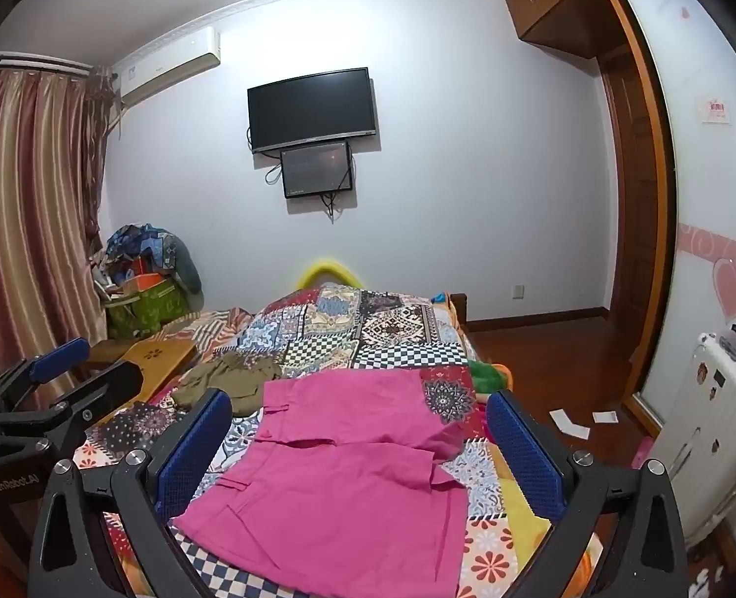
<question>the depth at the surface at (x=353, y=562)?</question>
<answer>0.21 m</answer>
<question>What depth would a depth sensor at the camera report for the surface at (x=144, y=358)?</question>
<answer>0.88 m</answer>
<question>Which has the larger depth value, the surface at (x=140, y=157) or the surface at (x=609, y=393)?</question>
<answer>the surface at (x=140, y=157)</answer>
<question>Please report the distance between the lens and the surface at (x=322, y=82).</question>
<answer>1.39 m</answer>
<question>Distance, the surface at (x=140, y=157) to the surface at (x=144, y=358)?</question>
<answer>1.61 m</answer>
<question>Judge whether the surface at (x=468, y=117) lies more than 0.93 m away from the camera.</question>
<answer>yes</answer>
